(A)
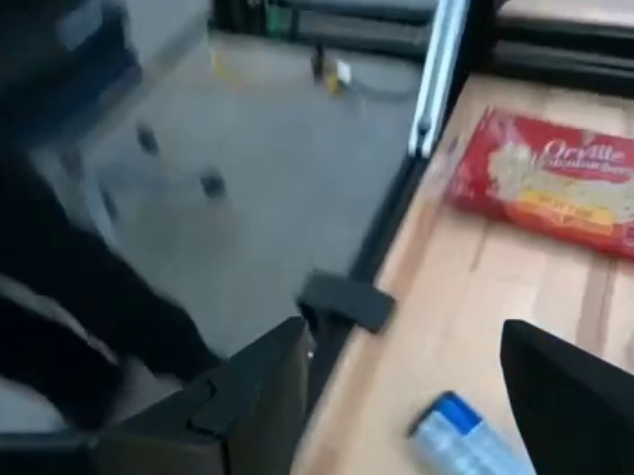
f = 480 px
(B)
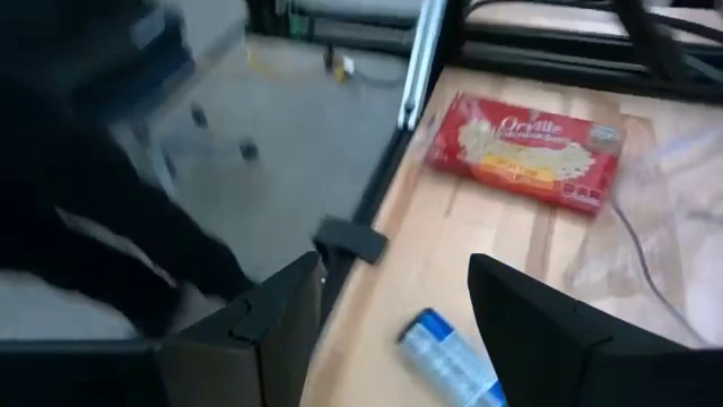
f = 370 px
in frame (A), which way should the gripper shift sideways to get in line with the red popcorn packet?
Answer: Right.
